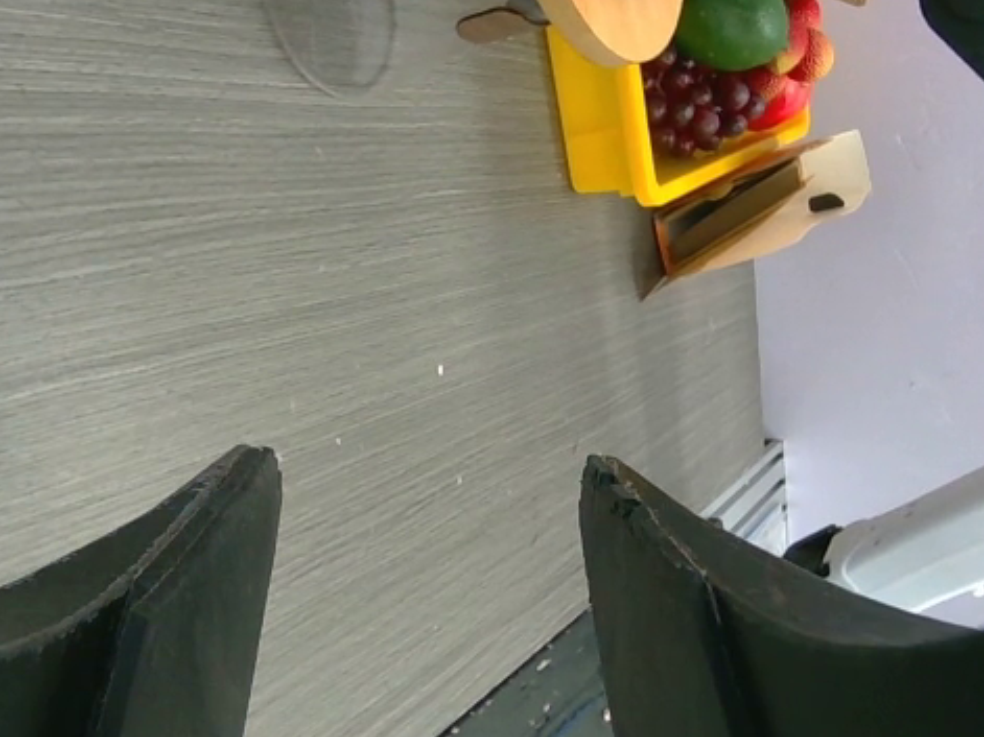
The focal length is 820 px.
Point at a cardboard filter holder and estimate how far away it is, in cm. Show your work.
Pixel: (757, 211)
Opposite edges: (661, 257), (866, 158)
Size in pixels = √((866 - 661)² + (257 - 158)²) = 228 px
Actual size ≈ 18.1 cm
Distance = focal length · actual size / size in pixels = 820 · 18.1 / 228 = 65.1 cm
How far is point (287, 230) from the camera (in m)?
0.351
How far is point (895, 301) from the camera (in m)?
0.794
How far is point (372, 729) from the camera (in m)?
0.395
